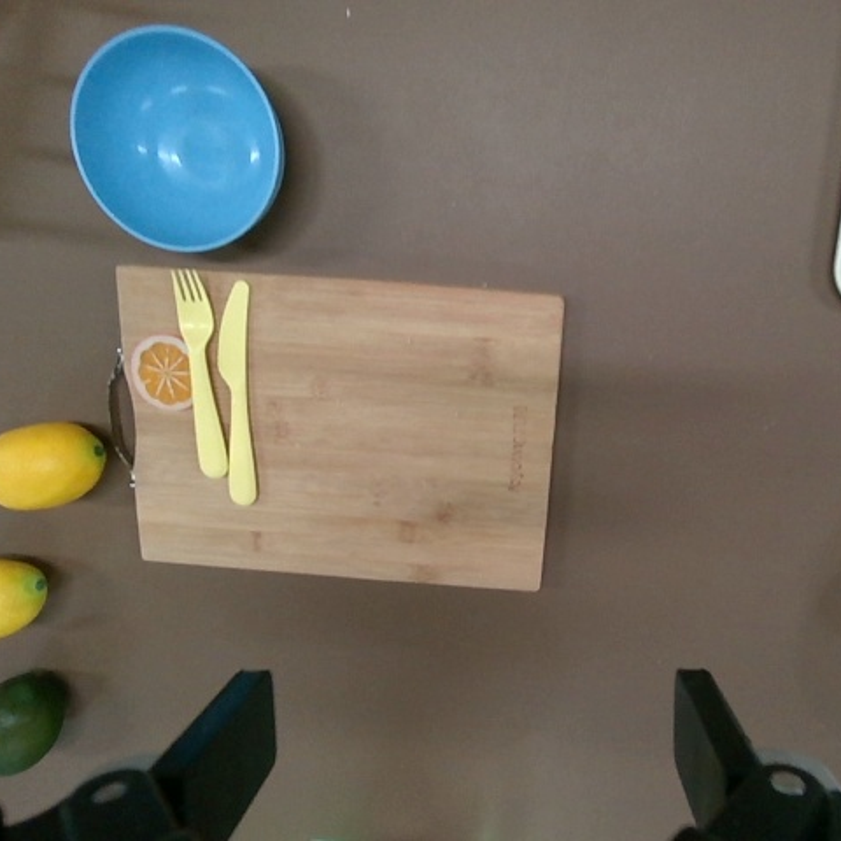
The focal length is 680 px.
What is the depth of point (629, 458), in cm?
53.6
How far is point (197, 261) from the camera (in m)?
0.506
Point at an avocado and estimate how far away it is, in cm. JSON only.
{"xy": [20, 722], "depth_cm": 55.7}
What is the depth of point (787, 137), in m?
0.474
